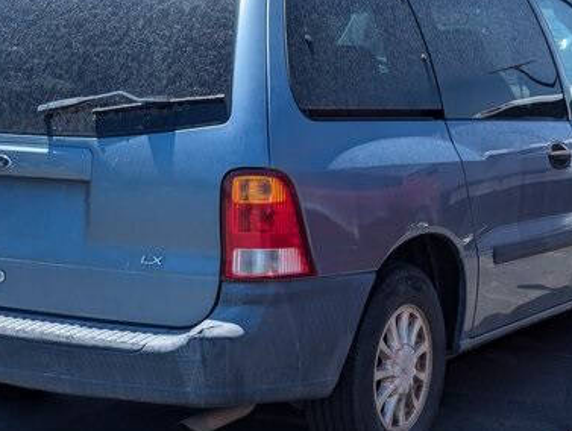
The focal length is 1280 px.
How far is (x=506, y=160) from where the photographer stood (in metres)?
5.10

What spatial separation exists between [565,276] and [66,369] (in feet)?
8.46

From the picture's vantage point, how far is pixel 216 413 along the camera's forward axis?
4.22m

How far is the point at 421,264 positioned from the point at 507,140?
0.70 meters

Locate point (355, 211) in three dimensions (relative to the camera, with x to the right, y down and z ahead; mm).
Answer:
(226, -13, 4179)

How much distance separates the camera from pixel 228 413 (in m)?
4.21

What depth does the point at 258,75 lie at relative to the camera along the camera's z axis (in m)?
3.97

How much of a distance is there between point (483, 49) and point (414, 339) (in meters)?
1.32

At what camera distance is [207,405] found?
3889mm

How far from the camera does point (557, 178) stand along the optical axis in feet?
18.1

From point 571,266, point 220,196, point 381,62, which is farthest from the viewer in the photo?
point 571,266

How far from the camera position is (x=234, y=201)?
12.8 ft

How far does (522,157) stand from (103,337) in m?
2.06

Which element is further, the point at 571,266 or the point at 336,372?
the point at 571,266

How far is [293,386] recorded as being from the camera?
403 centimetres

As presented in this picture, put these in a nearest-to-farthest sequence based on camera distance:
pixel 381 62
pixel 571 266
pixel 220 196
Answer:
1. pixel 220 196
2. pixel 381 62
3. pixel 571 266

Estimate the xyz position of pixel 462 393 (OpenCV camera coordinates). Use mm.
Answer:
(765, 774, 5650)

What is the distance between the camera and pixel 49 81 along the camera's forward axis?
416cm

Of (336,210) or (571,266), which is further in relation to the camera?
(571,266)

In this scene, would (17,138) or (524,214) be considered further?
(524,214)

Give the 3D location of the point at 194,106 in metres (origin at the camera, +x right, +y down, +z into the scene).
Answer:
(-0.28, -0.34, 3.96)

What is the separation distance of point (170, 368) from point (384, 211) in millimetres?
934

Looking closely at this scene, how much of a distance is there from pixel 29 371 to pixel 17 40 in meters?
1.10
